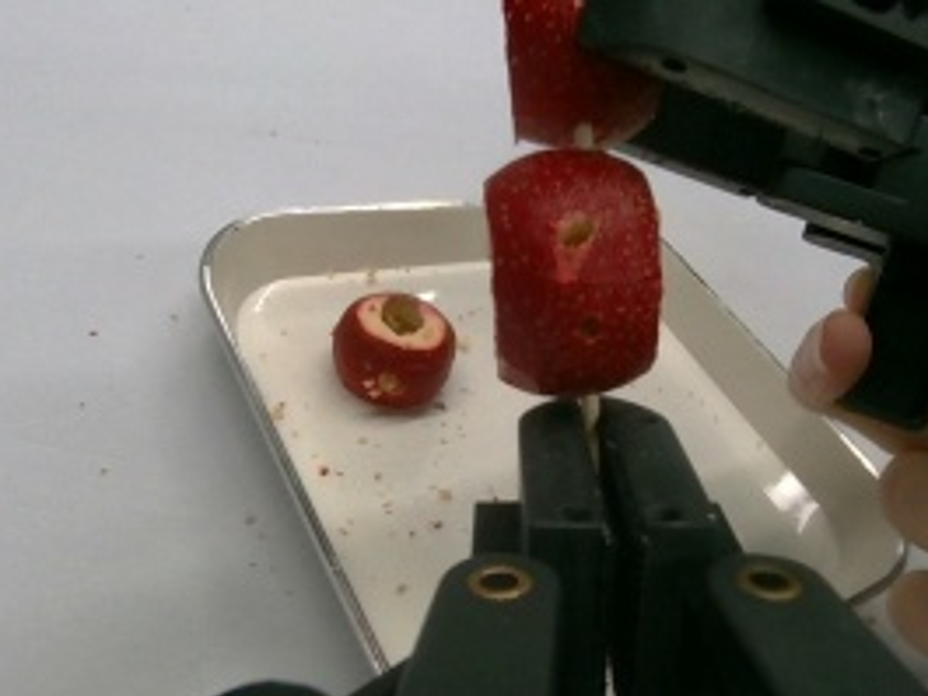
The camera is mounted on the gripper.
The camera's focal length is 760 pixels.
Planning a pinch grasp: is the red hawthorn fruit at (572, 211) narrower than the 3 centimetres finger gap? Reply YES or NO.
YES
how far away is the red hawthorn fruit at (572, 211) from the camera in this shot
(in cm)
8.2 centimetres
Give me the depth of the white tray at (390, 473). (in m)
0.172 metres
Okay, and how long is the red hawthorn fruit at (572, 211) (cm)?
2.8 centimetres
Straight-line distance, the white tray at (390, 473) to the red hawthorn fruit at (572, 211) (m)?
0.102 metres
